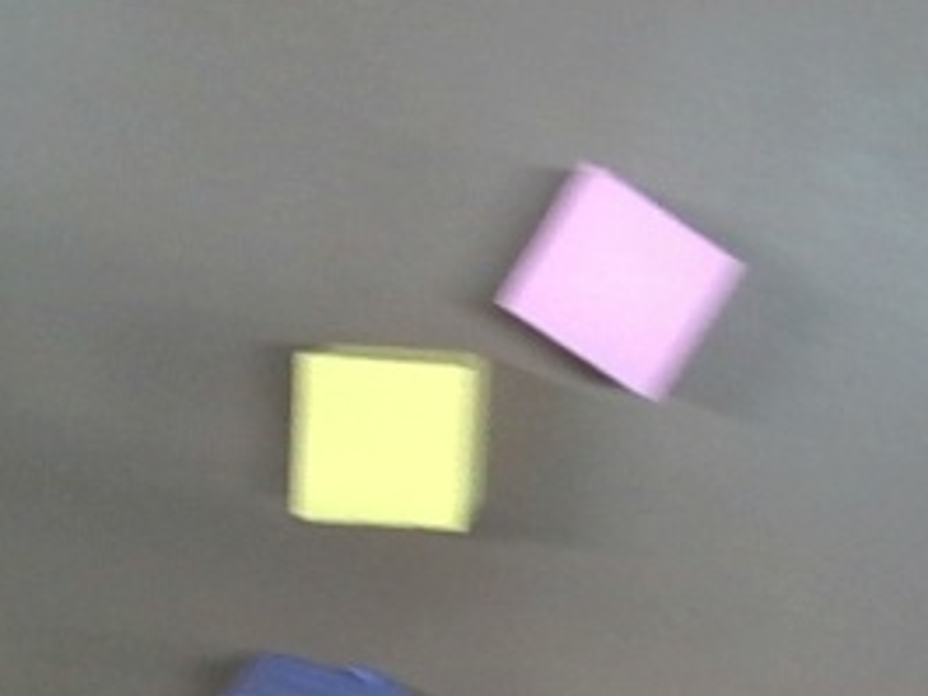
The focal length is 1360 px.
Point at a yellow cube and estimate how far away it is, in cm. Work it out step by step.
Pixel: (386, 424)
Endpoints: (294, 432), (483, 444)
Size in pixels = √((483 − 294)² + (444 − 432)²) = 189 px
True size ≈ 6.7 cm
Distance = focal length × true size ÷ size in pixels = 1360 × 6.7 ÷ 189 = 48.2 cm
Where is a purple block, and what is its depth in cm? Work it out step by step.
Pixel: (621, 285)
Endpoints: (539, 229), (701, 334)
Size in pixels = √((701 − 539)² + (334 − 229)²) = 193 px
True size ≈ 6.8 cm
Distance = focal length × true size ÷ size in pixels = 1360 × 6.8 ÷ 193 = 47.9 cm
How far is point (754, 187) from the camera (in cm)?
53.3
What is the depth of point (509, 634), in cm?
56.4
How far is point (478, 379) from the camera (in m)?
0.538
